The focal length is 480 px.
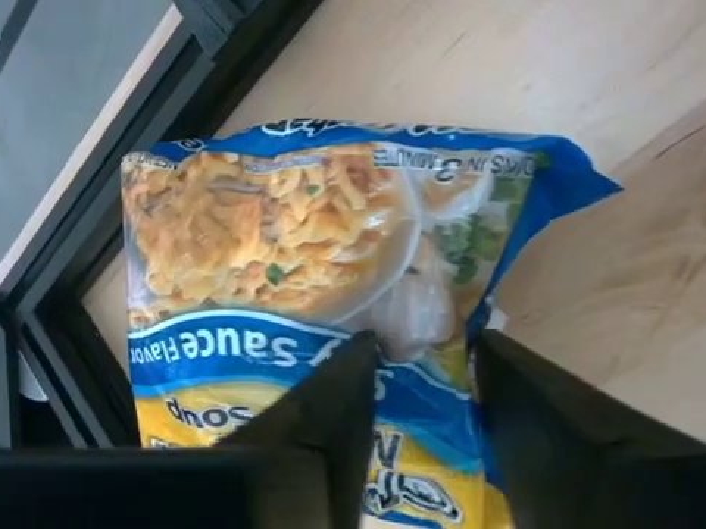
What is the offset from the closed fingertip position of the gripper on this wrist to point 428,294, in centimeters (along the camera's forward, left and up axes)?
(-1.0, 0.3, 1.4)

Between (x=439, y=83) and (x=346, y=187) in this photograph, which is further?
(x=439, y=83)

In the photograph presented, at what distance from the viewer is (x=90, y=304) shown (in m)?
0.21

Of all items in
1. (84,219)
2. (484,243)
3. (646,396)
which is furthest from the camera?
(84,219)

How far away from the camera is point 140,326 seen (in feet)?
0.42

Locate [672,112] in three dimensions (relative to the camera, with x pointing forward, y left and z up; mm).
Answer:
(108, -77, 37)

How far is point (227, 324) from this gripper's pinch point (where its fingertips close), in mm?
49

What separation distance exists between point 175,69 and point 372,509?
140 mm

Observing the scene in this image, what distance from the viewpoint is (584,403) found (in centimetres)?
6.8

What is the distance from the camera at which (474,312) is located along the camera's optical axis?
9.8 centimetres

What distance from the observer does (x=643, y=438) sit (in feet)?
0.19

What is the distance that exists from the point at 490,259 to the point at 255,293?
0.05m

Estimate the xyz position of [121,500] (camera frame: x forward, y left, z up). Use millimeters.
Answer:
(37, 17, -18)

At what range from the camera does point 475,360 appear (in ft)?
0.33

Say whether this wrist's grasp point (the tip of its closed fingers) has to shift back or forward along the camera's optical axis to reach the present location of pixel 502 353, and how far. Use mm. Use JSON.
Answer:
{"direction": "back", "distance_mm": 20}

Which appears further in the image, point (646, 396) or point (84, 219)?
point (84, 219)

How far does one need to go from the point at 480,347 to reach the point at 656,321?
5.2cm

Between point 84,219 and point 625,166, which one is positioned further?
point 84,219

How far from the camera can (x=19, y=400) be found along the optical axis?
0.686 ft

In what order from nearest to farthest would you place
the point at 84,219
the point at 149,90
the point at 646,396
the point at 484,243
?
the point at 484,243 < the point at 646,396 < the point at 149,90 < the point at 84,219

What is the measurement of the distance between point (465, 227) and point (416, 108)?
0.185ft

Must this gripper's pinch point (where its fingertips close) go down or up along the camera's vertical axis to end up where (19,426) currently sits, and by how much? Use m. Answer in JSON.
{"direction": "down", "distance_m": 0.049}

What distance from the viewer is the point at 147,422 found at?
130 millimetres

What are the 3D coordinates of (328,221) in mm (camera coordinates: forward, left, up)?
(105, 5, 9)

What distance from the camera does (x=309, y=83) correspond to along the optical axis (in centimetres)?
15.3

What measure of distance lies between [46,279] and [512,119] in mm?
183
